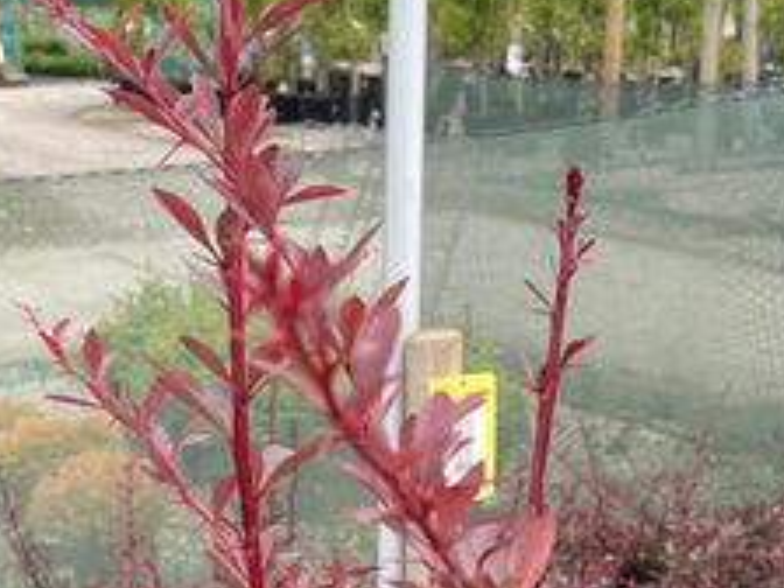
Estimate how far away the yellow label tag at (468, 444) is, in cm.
191.5
